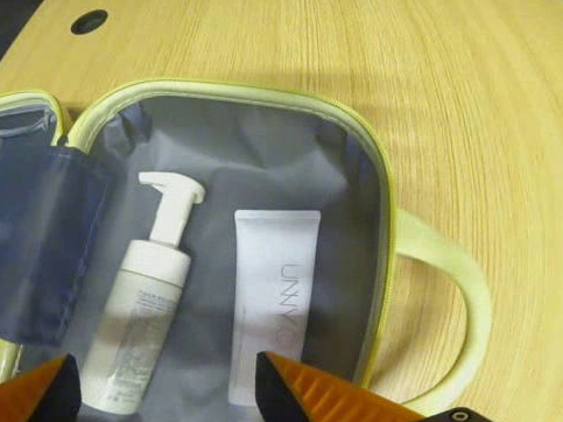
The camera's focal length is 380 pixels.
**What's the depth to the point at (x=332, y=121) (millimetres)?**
Close to 254 mm.

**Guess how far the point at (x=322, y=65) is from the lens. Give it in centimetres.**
It's 34.2 cm away.

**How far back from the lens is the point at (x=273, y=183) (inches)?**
Looks like 11.5 in.

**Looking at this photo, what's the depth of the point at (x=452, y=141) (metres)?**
0.304 m.

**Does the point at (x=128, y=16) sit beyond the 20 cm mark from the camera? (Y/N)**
Y

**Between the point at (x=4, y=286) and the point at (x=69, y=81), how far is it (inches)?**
approx 11.8 in

